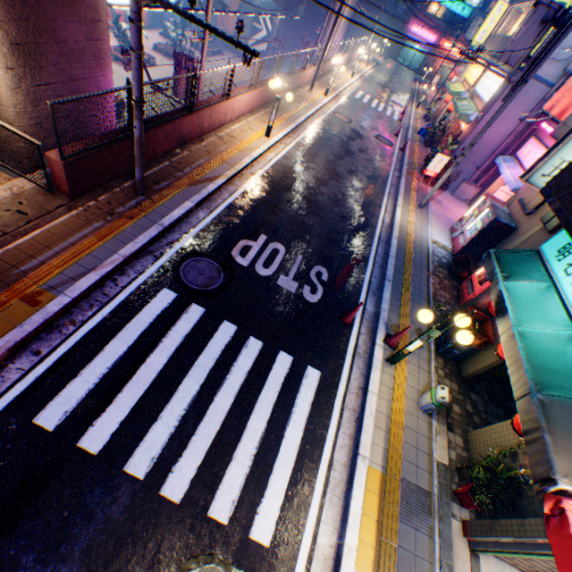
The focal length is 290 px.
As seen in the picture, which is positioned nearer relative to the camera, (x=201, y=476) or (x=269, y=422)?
(x=201, y=476)

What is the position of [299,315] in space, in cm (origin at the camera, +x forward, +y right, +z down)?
(742, 36, 75)

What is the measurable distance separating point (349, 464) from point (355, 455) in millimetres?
202

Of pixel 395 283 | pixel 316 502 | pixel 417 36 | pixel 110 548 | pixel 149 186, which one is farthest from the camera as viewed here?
pixel 417 36

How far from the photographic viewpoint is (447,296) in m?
10.0

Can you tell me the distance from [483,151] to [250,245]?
14477mm

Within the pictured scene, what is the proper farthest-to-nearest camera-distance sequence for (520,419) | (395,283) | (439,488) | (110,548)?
1. (395,283)
2. (439,488)
3. (520,419)
4. (110,548)

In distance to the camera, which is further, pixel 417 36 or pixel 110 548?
pixel 417 36

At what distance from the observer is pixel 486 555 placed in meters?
5.19

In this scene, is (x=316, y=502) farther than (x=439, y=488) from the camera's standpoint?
No

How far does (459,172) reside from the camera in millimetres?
15961

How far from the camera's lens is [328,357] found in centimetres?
692

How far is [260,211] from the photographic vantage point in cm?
960

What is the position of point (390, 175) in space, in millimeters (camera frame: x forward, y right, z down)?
(15797, 5751, -6097)

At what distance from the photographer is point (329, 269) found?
29.5 feet

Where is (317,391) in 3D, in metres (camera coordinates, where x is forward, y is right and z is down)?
(6.25, 0.69, 2.32)

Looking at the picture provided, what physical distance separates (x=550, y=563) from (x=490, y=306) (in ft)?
15.5

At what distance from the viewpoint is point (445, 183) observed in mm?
16609

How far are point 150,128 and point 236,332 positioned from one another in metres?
6.22

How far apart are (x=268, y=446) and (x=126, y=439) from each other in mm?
2382

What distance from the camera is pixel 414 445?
6.03 meters

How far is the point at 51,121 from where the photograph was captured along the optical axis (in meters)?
7.11

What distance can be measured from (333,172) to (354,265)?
610 centimetres
